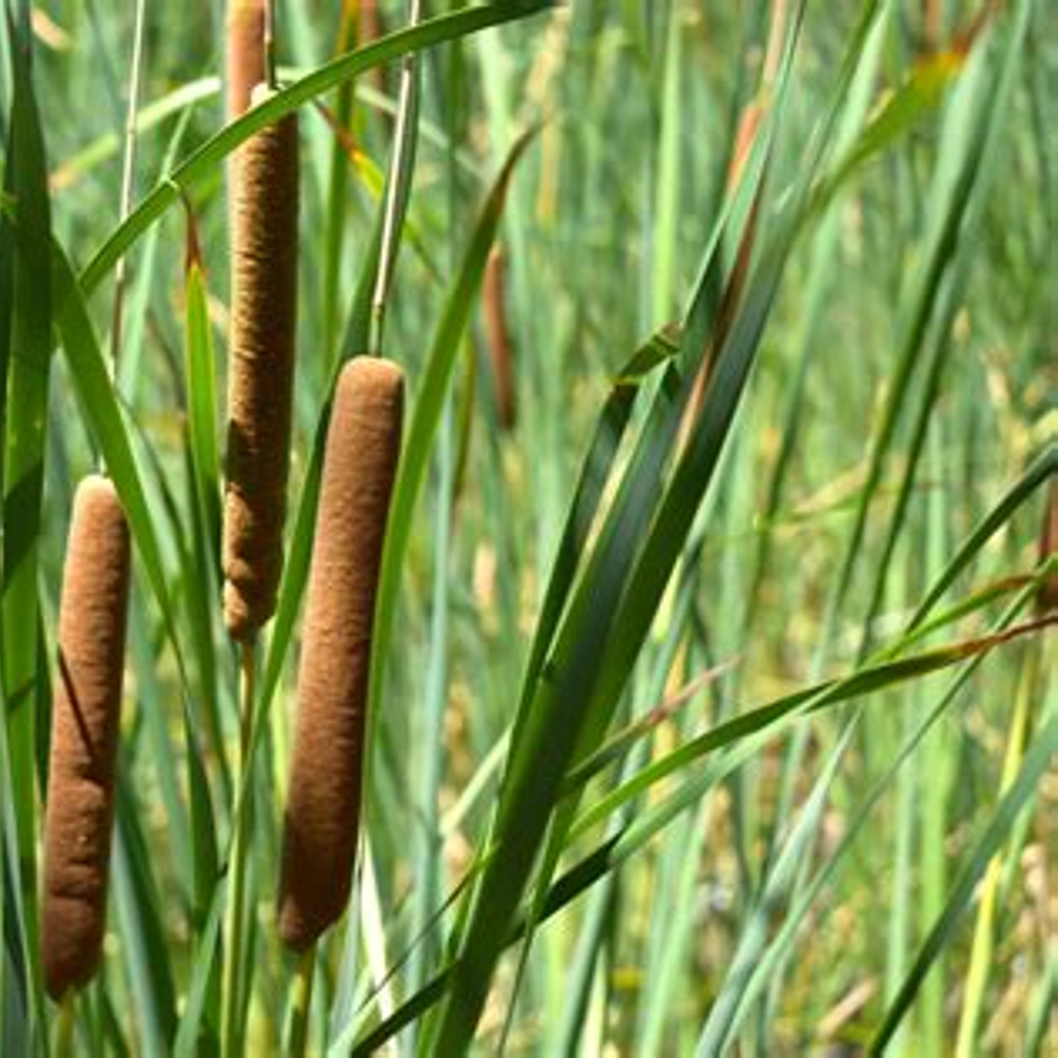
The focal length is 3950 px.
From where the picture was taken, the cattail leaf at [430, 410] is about 120.9cm away.
